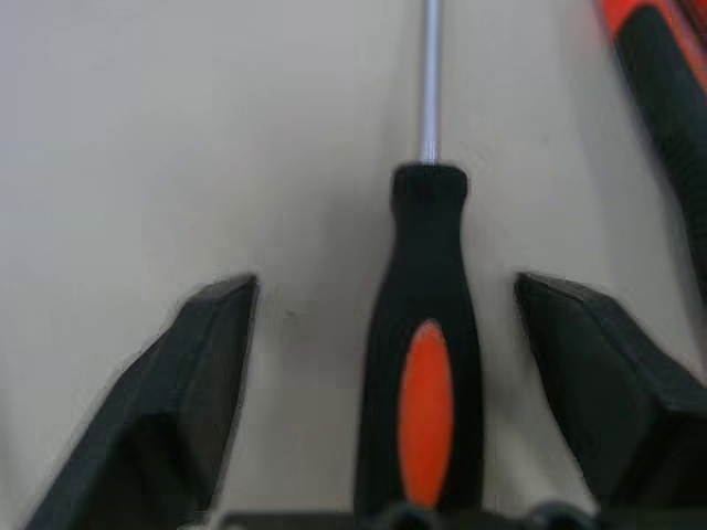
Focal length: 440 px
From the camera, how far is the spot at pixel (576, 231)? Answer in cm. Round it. It's roughly 11 cm from the lens.
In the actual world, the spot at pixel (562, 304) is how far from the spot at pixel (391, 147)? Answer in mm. 59 mm
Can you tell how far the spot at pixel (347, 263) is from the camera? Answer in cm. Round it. 11 cm, roughly.
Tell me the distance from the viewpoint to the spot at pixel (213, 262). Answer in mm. 110 mm.
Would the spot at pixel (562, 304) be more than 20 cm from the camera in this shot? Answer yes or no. No
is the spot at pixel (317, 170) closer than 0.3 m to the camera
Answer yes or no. Yes
